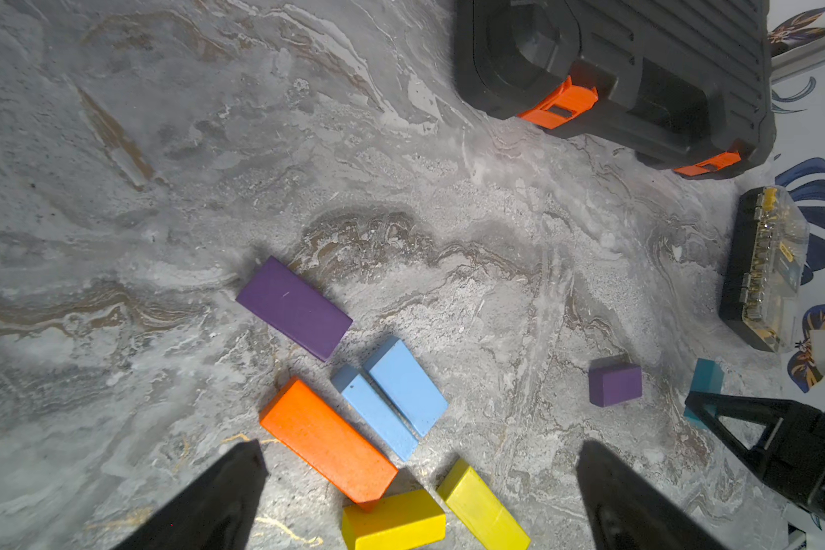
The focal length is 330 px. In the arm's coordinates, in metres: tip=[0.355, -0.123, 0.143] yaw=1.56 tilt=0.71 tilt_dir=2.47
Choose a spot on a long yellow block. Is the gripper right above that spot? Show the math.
Long yellow block: pixel (478, 508)
Going straight down, the gripper lands at: (323, 374)
Gap right in the image: about 0.110 m
Gap up in the image: about -0.099 m
Image right, in the arm's axes = (cos(yaw), sin(yaw)) = (cos(1.56), sin(1.56)) = (0.011, 1.000)
Image up, in the arm's axes = (-sin(yaw), cos(yaw)) = (-1.000, 0.011)
Move = gap right * image right + gap up * image up = 0.110 * (0.011, 1.000) + (-0.099) * (-1.000, 0.011) = (0.100, 0.109) m
New position = tip + move = (0.355, -0.123) + (0.100, 0.109) = (0.455, -0.014) m
Length of the move = sqrt(0.100^2 + 0.109^2) = 0.148 m
Lined up (within 0.02 m)? 0.148 >= 0.02, so no
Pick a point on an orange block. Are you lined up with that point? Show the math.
Orange block: pixel (299, 419)
Going straight down, the gripper lands at: (323, 374)
Gap right in the image: about -0.016 m
Gap up in the image: about -0.020 m
Image right, in the arm's axes = (cos(yaw), sin(yaw)) = (cos(1.56), sin(1.56)) = (0.011, 1.000)
Image up, in the arm's axes = (-sin(yaw), cos(yaw)) = (-1.000, 0.011)
Move = gap right * image right + gap up * image up = -0.016 * (0.011, 1.000) + (-0.020) * (-1.000, 0.011) = (0.020, -0.016) m
New position = tip + move = (0.355, -0.123) + (0.020, -0.016) = (0.375, -0.139) m
Length of the move = sqrt(0.020^2 + (-0.016)^2) = 0.026 m
Lined up (within 0.02 m)? 0.026 >= 0.02, so no
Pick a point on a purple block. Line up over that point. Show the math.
Purple block: pixel (293, 307)
Going straight down, the gripper lands at: (323, 374)
Gap right in the image: about -0.021 m
Gap up in the image: about 0.040 m
Image right, in the arm's axes = (cos(yaw), sin(yaw)) = (cos(1.56), sin(1.56)) = (0.011, 1.000)
Image up, in the arm's axes = (-sin(yaw), cos(yaw)) = (-1.000, 0.011)
Move = gap right * image right + gap up * image up = -0.021 * (0.011, 1.000) + 0.040 * (-1.000, 0.011) = (-0.040, -0.021) m
New position = tip + move = (0.355, -0.123) + (-0.040, -0.021) = (0.315, -0.144) m
Length of the move = sqrt((-0.040)^2 + (-0.021)^2) = 0.045 m
Lined up already (within 0.02 m)? 0.045 >= 0.02, so no
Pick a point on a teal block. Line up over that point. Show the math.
Teal block: pixel (707, 375)
Going straight down, the gripper lands at: (323, 374)
Gap right in the image: about 0.393 m
Gap up in the image: about -0.033 m
Image right, in the arm's axes = (cos(yaw), sin(yaw)) = (cos(1.56), sin(1.56)) = (0.011, 1.000)
Image up, in the arm's axes = (-sin(yaw), cos(yaw)) = (-1.000, 0.011)
Move = gap right * image right + gap up * image up = 0.393 * (0.011, 1.000) + (-0.033) * (-1.000, 0.011) = (0.037, 0.393) m
New position = tip + move = (0.355, -0.123) + (0.037, 0.393) = (0.392, 0.270) m
Length of the move = sqrt(0.037^2 + 0.393^2) = 0.395 m
Lined up already (within 0.02 m)? 0.395 >= 0.02, so no
